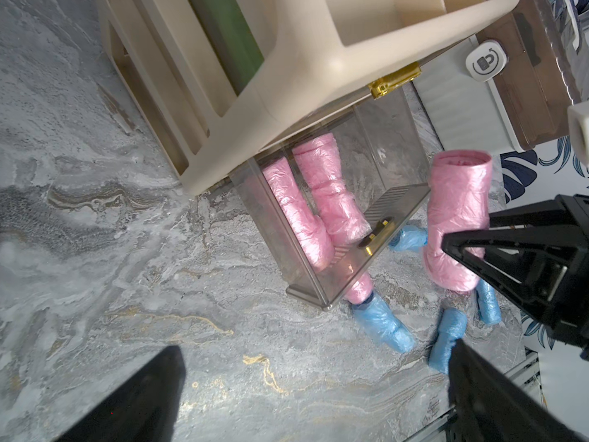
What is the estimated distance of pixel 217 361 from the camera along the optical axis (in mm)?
308

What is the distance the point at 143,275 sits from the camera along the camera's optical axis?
0.924 feet

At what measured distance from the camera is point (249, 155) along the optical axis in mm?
165

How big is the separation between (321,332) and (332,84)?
0.328 m

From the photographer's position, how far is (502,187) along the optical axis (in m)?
0.673

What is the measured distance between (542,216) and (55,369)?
426 millimetres

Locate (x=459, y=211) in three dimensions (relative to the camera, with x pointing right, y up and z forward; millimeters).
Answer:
(145, 8, 231)

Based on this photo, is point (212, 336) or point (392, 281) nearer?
point (212, 336)

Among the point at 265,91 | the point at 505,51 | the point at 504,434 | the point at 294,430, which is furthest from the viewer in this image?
the point at 505,51

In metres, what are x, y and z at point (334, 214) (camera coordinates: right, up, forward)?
(0.044, 0.007, 0.294)

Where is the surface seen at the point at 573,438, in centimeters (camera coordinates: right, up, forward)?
(6.1, -4.4, 5.8)

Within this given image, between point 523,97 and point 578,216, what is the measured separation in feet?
0.985

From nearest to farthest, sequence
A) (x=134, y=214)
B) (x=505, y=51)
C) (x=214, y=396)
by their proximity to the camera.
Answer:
(x=134, y=214) < (x=214, y=396) < (x=505, y=51)

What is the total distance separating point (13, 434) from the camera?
238 millimetres

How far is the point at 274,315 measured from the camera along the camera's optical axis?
34.0cm

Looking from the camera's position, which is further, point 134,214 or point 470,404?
point 134,214

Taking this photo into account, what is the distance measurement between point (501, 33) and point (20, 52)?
22.40 inches

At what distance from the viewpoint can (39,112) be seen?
253 mm

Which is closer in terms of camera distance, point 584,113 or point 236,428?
point 584,113

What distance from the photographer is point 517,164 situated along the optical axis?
0.701 metres

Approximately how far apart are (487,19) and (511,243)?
0.156 metres

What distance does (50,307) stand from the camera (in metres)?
0.250
